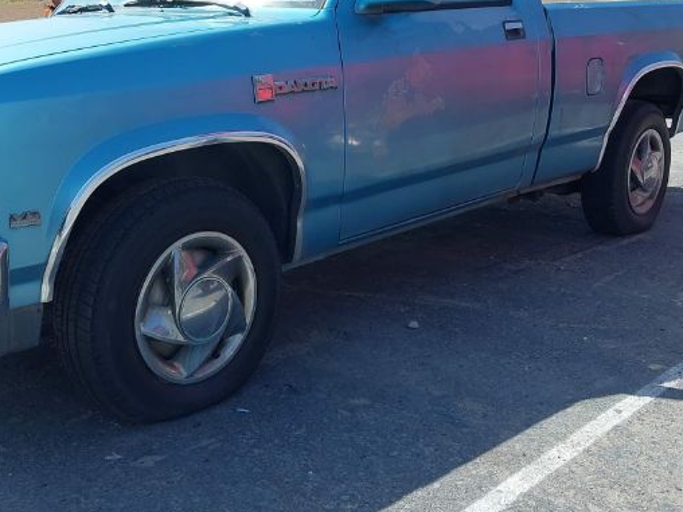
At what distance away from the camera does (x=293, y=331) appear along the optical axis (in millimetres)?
4208

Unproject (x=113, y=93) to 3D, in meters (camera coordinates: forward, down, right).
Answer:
(2.87, -0.51, -0.71)

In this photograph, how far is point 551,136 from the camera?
488cm

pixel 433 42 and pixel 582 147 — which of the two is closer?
pixel 433 42

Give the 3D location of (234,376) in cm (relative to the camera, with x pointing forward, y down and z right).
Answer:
(343, 44, -39)

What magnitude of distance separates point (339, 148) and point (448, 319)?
116 centimetres

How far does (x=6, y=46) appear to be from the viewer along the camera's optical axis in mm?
2968

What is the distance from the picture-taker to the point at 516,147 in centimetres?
464

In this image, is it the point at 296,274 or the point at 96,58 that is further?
the point at 296,274

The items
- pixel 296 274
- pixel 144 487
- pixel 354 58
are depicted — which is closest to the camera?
pixel 144 487

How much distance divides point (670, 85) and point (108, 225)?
14.1 ft

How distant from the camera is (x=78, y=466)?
2962mm

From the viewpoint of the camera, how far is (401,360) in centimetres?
388

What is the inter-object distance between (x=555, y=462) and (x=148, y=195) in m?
1.56

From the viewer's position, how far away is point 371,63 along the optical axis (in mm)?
3697

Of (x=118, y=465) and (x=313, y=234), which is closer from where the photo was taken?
(x=118, y=465)

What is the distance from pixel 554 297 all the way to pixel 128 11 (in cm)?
246

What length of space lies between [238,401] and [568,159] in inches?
99.8

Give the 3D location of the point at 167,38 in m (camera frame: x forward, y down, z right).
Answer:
(3.10, -0.74, -0.59)

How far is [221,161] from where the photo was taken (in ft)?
11.5

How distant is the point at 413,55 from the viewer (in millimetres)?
3877

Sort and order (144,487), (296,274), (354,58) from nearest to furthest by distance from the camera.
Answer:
(144,487), (354,58), (296,274)

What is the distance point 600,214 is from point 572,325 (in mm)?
1599
